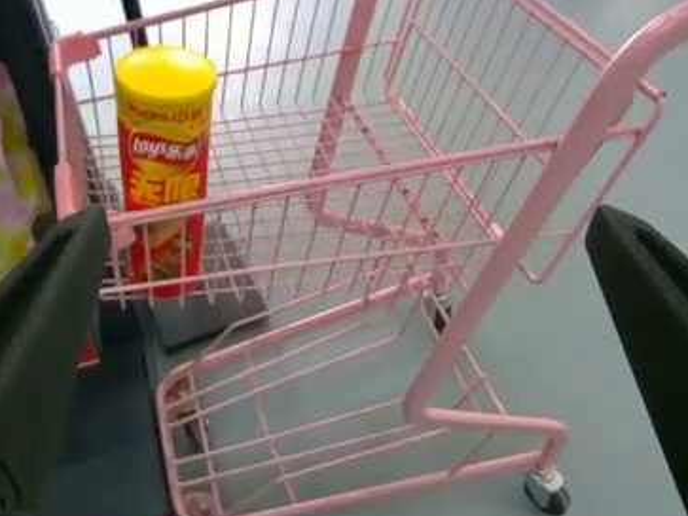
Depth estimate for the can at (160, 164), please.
42.8 cm
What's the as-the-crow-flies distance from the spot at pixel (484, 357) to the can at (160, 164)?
97.2 cm
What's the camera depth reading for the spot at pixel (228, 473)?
102.1 cm
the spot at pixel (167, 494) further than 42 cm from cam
yes
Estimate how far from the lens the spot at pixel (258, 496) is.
102.5 cm
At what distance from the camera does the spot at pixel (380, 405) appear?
117.8 cm
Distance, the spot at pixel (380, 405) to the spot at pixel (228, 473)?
31.3 cm
